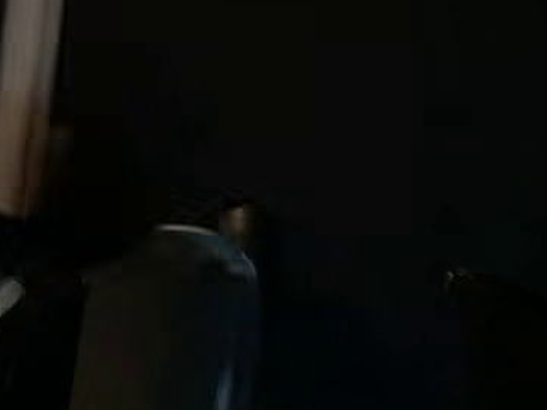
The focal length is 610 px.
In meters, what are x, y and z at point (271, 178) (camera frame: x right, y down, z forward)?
(-0.003, -0.026, 0.609)

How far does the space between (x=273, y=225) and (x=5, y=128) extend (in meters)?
0.30

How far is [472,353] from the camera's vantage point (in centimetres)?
10.0

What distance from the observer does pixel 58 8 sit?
0.61 meters

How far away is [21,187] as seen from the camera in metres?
0.63

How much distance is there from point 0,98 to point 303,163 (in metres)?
0.33

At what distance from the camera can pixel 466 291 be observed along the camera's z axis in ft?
0.34

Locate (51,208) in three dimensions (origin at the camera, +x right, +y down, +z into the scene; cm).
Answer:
(-23.5, 0.4, 62.6)

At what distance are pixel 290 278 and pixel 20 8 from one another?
0.40 m

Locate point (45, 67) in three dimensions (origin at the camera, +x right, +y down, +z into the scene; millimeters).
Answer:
(-238, -144, 616)

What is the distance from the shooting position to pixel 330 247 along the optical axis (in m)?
0.61

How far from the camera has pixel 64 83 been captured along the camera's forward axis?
2.022ft

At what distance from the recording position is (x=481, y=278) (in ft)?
0.34

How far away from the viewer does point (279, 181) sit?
60.9 centimetres

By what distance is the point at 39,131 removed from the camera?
2.039 feet
